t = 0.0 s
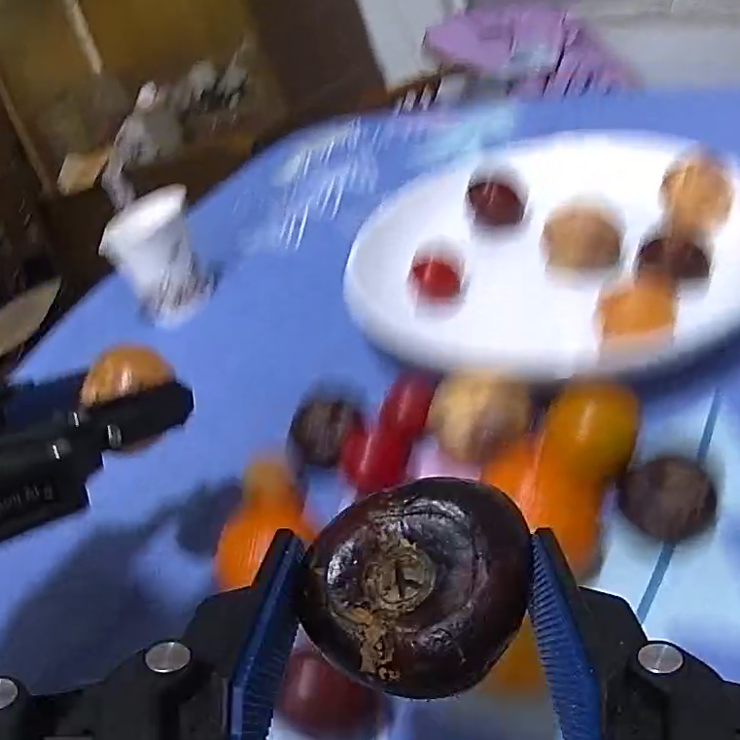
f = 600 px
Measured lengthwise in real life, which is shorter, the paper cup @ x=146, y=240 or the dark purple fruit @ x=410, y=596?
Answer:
the dark purple fruit
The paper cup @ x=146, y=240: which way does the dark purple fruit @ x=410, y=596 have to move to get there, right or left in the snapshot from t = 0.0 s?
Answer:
left
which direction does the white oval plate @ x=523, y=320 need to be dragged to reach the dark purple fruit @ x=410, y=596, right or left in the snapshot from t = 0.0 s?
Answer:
left
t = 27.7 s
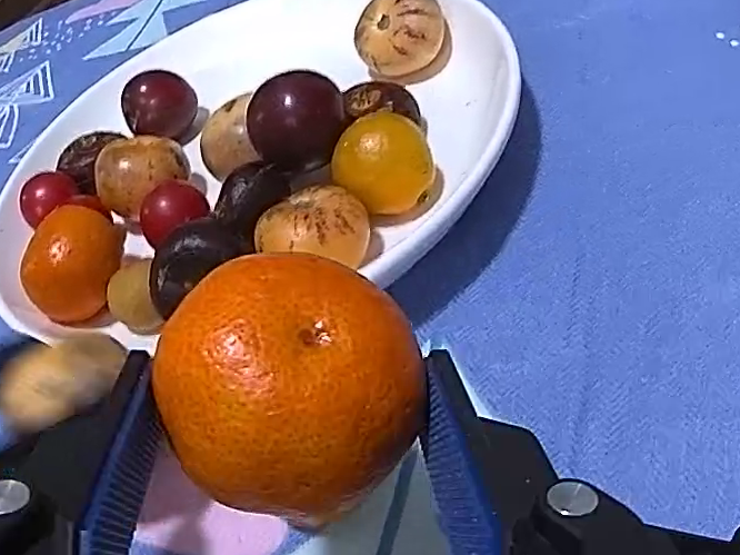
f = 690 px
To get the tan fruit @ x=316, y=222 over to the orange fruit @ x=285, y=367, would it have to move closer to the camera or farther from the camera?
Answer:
closer
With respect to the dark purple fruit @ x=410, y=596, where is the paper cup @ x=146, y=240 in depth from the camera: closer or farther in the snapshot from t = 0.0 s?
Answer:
farther
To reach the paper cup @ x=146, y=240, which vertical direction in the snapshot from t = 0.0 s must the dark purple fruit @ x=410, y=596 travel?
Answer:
up
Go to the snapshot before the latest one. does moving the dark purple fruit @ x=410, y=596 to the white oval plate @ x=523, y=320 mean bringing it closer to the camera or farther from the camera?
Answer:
farther
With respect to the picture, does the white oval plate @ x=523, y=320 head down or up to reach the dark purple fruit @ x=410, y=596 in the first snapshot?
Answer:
down
